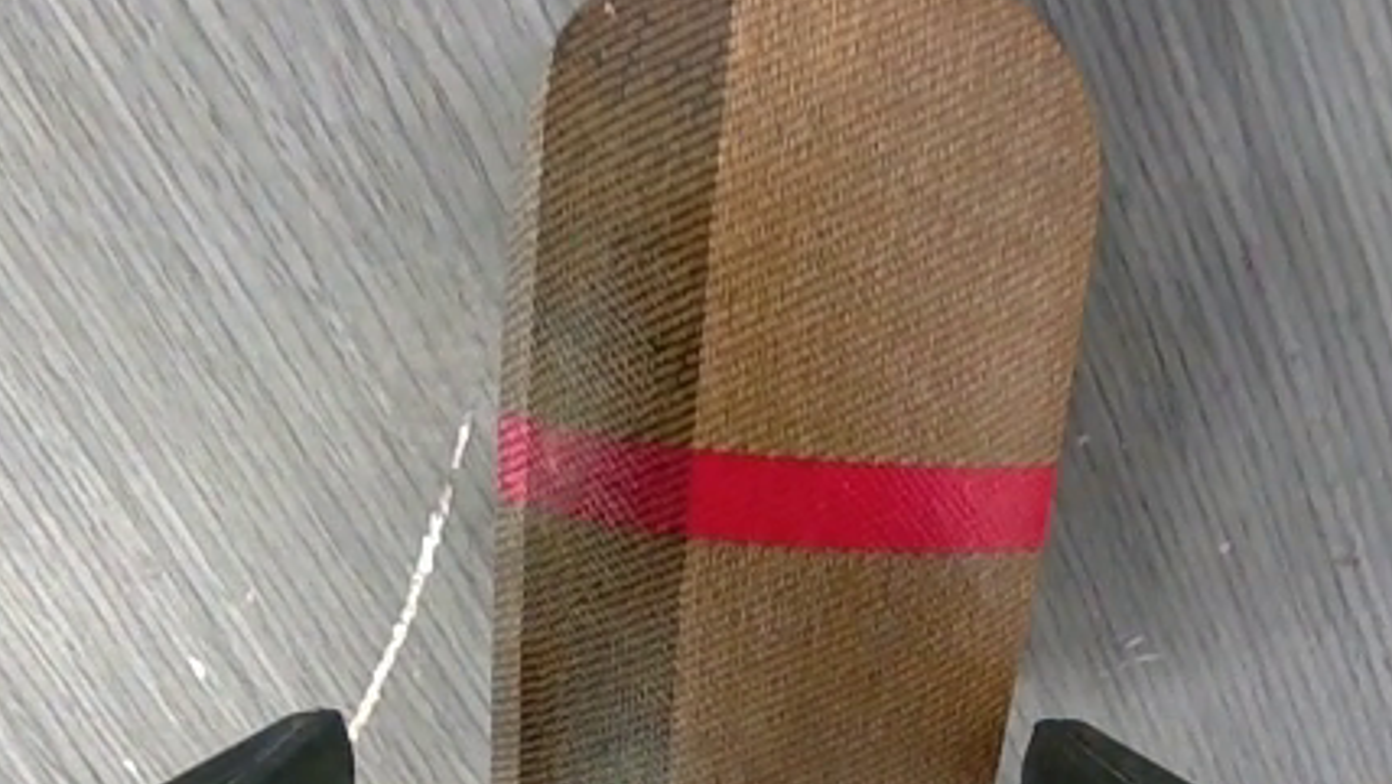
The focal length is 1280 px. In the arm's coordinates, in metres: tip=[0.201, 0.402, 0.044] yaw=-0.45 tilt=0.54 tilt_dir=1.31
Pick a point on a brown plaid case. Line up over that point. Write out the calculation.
Brown plaid case: at (801, 255)
Going straight down, the gripper lands at: (682, 740)
Offset right in the picture ≈ 0.013 m
Offset up in the picture ≈ 0.056 m
Picture right, in the arm's axes = (cos(yaw), sin(yaw)) = (cos(-0.45), sin(-0.45)) = (0.900, -0.435)
Picture up, in the arm's axes = (-sin(yaw), cos(yaw)) = (0.435, 0.900)
Move = offset right × picture right + offset up × picture up = 0.013 × (0.900, -0.435) + 0.056 × (0.435, 0.900) = (0.036, 0.045) m
Goal = tip + move = (0.201, 0.402) + (0.036, 0.045) = (0.237, 0.447) m
Length of the move = √(0.036² + 0.045²) = 0.058 m
Lined up to begin with (within 0.02 m)? 0.058 ≥ 0.02, so no
